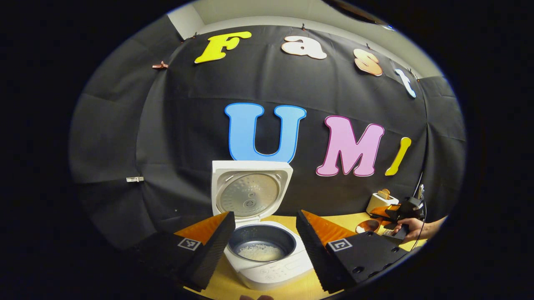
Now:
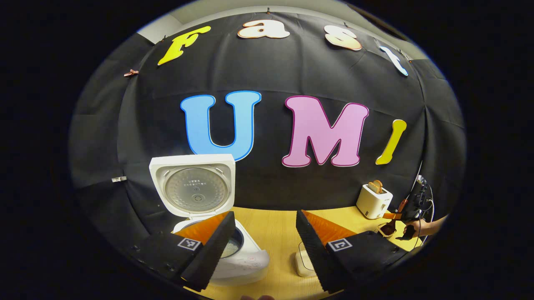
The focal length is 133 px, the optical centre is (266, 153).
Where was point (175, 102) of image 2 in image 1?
[217, 106]
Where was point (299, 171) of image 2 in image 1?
[327, 180]
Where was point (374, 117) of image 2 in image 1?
[388, 135]
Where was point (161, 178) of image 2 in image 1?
[221, 182]
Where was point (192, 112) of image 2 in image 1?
[237, 119]
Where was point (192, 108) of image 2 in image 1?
[239, 114]
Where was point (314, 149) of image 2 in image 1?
[342, 161]
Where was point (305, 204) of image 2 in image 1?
[326, 210]
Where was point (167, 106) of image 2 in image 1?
[207, 109]
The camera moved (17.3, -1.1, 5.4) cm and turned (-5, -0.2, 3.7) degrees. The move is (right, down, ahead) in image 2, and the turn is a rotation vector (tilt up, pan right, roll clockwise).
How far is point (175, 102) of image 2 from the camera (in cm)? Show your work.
Same point in image 1: (217, 106)
Lens distortion: too large to triangulate
Depth by eye: about 45.1 cm
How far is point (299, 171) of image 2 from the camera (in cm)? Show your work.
Same point in image 1: (327, 180)
Lens distortion: too large to triangulate
Depth by eye: about 56.1 cm
